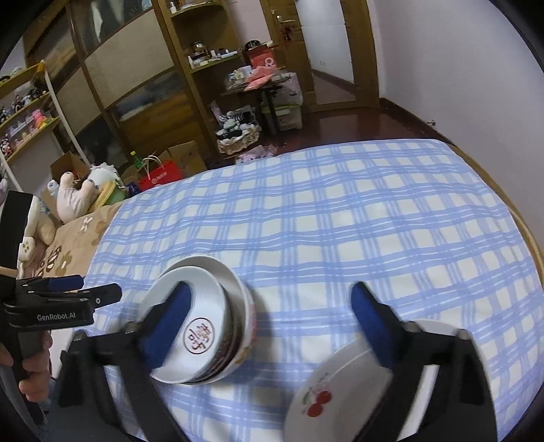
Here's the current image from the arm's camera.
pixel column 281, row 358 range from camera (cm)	18
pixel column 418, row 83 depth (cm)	99
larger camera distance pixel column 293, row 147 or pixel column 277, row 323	pixel column 293, row 147
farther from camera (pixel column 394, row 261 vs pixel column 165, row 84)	pixel column 165, row 84
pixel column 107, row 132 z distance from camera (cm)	116
